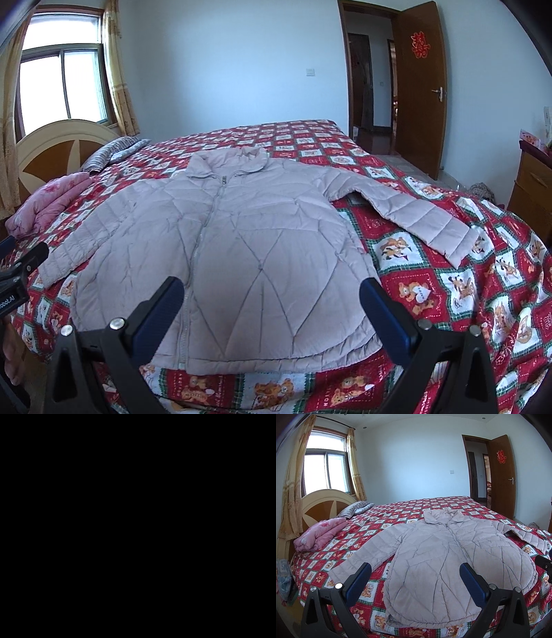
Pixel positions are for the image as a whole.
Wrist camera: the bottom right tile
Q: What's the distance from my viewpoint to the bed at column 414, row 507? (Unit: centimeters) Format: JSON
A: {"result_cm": 114.6}
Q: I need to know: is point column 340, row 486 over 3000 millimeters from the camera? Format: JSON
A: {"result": false}
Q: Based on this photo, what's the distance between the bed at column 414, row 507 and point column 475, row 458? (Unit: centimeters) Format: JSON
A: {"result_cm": 401.9}
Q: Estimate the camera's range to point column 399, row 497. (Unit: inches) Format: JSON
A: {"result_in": 97.0}
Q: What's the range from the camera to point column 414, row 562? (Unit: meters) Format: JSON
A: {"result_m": 0.316}
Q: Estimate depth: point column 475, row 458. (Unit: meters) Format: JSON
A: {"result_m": 2.925}
